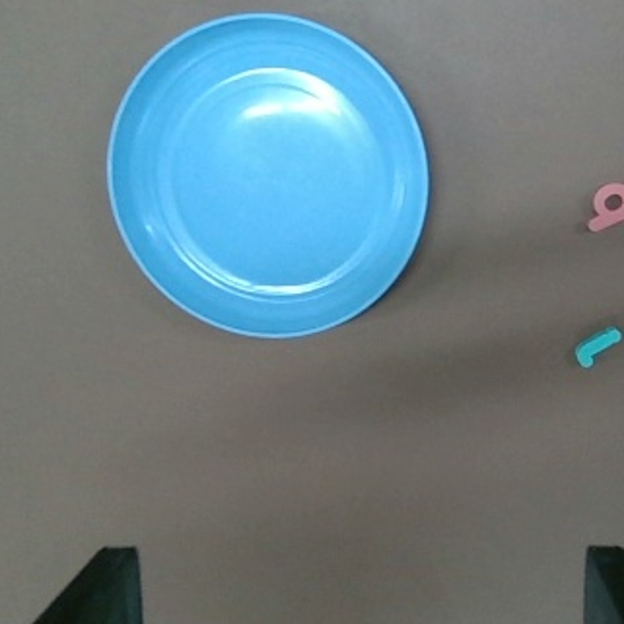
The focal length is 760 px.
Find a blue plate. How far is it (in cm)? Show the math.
Pixel: (271, 162)
Opposite edges: (268, 14), (268, 335)
Size in the image = 335 - 14 = 321 px
Real size ~ 19.8 cm
Distance = focal length * real size / size in the image = 760 * 19.8 / 321 = 46.9 cm
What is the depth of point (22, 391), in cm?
52.2
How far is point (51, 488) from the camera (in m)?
0.538
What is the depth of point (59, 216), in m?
0.494
